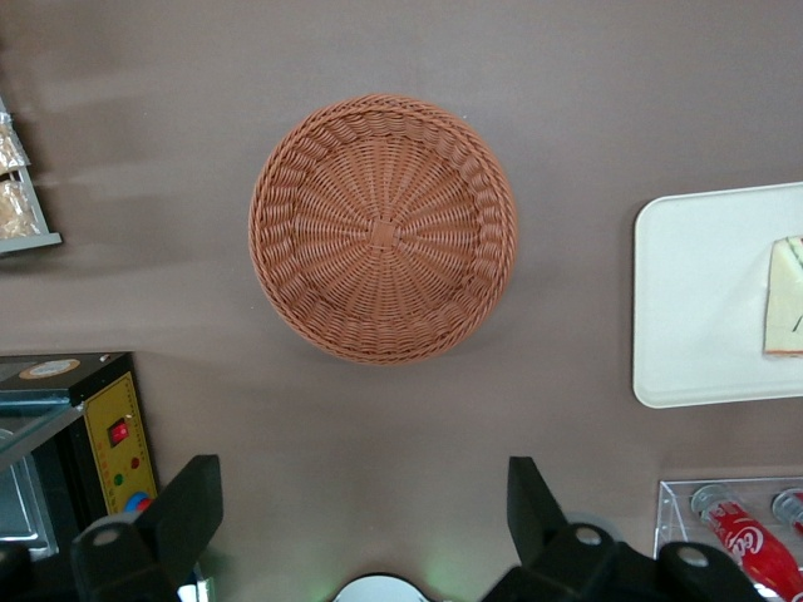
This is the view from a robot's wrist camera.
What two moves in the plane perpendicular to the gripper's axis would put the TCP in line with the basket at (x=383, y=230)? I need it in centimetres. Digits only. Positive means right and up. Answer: [-1.1, 7.4]
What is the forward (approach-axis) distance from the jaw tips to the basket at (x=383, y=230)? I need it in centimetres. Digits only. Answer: 42.6
